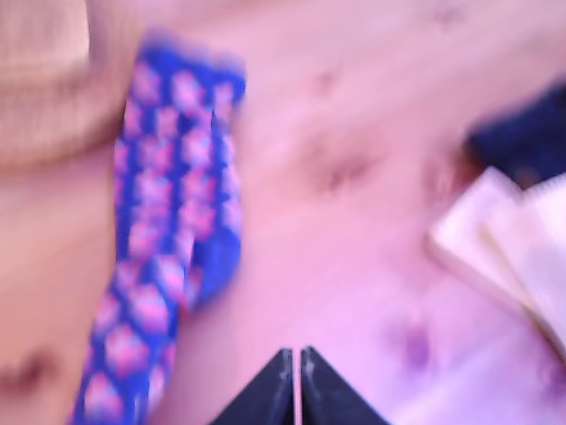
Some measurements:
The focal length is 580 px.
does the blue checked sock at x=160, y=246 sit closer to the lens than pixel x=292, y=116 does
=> yes
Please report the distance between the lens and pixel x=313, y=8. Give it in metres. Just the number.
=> 0.490
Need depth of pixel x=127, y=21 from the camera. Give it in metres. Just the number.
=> 0.407
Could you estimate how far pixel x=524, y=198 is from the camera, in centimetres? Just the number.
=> 38.8
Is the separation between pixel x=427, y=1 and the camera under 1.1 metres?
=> yes
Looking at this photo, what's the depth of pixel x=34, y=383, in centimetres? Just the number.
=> 32.0
